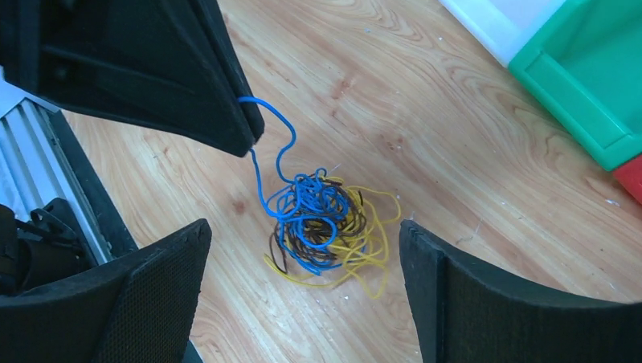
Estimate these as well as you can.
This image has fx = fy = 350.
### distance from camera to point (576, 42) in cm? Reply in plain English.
The camera's distance to point (576, 42) comes out to 30.7 centimetres.

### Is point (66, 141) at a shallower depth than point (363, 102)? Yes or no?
No

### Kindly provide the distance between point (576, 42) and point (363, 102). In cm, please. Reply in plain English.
The distance separating point (576, 42) and point (363, 102) is roughly 19.7 centimetres.

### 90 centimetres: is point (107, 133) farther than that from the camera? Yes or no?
No

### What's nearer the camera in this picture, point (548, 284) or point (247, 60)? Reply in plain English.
Of the two, point (548, 284) and point (247, 60), the one nearest the camera is point (548, 284).

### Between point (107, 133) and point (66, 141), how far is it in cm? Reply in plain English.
From point (66, 141) to point (107, 133) it is 7.9 centimetres.

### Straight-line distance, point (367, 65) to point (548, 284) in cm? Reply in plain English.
The actual distance between point (367, 65) and point (548, 284) is close to 27.1 centimetres.

